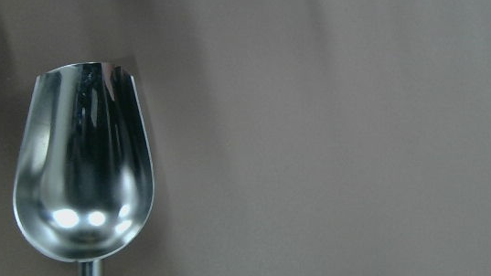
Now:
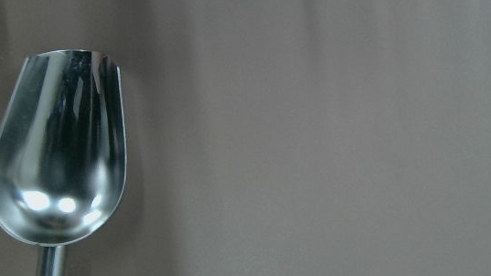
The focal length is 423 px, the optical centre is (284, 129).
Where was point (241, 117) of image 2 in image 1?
[256, 112]
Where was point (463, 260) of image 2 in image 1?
[480, 225]
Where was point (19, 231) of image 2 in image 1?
[54, 250]
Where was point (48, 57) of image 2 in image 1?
[59, 72]
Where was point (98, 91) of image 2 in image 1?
[113, 102]
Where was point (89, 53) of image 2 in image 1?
[98, 65]
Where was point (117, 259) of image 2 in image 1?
[149, 265]
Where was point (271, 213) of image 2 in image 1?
[294, 202]
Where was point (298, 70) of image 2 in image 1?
[306, 60]
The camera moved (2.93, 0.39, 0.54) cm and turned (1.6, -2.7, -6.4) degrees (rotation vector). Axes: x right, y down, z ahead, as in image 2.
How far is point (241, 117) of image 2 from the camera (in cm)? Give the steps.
Match in image 1: (256, 112)
Lens distortion: small
With the camera's turn undone = (256, 112) rotated by (-1.6, 2.7, 6.4) degrees = (277, 122)
Shift in x = 277 - 241 = 36 px
Pixels from centre = 277 - 284 = -7 px
Depth = (focal length * move right - pixels from centre * move ahead) / shift = (423 * 2.93 - (-7) * 0.54) / 36 = (1239.39 - (-3.78)) / 36 = 1243.17 / 36 = 34.5 cm
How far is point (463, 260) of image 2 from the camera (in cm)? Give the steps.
Match in image 1: (480, 225)
Lens distortion: small
With the camera's turn undone = (480, 225) rotated by (-1.6, 2.7, 6.4) degrees = (493, 263)
Shift in x = 493 - 463 = 30 px
Pixels from centre = 493 - 284 = 209 px
Depth = (focal length * move right - pixels from centre * move ahead) / shift = (423 * 2.93 - 209 * 0.54) / 30 = (1239.39 - 112.86) / 30 = 1126.53 / 30 = 37.6 cm
